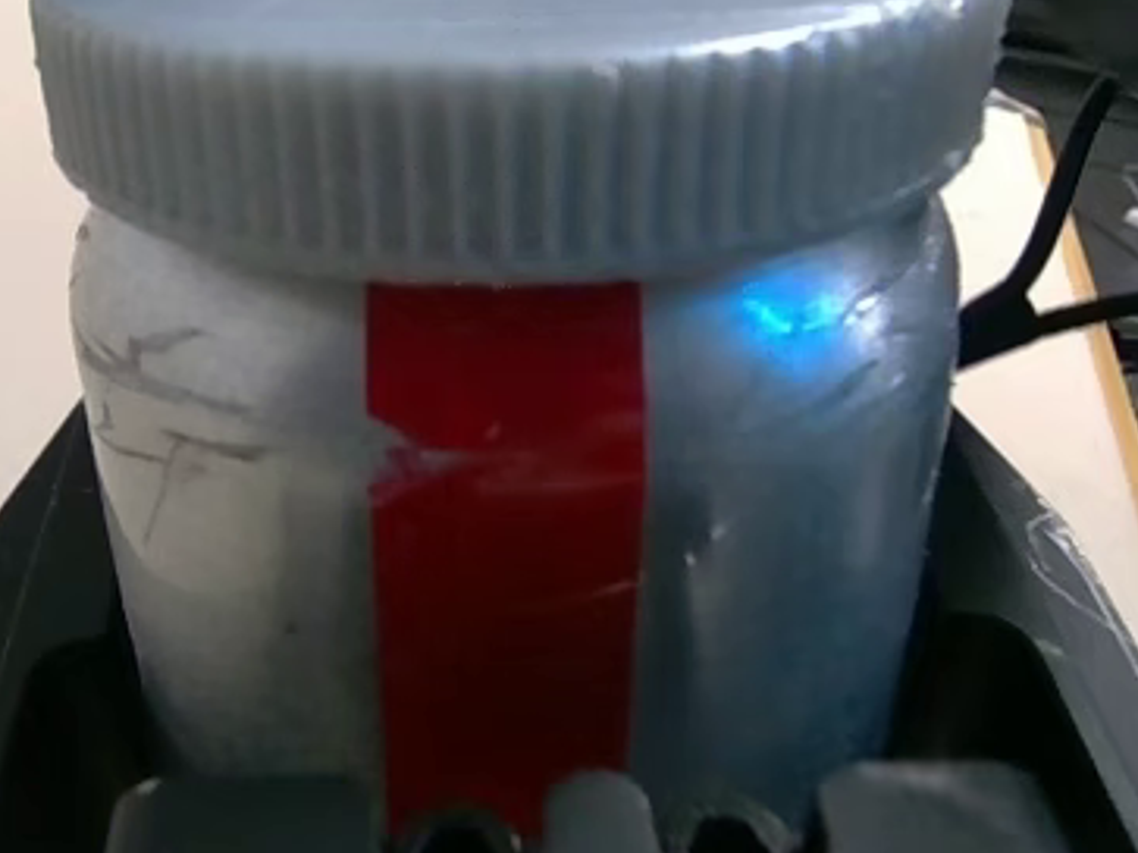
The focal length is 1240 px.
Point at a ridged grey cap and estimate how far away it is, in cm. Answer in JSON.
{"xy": [556, 64], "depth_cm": 5.7}
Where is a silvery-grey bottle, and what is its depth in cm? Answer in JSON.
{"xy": [512, 274], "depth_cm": 6.1}
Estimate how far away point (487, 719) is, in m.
0.070
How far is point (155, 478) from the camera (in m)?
0.072
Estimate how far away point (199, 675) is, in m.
0.075
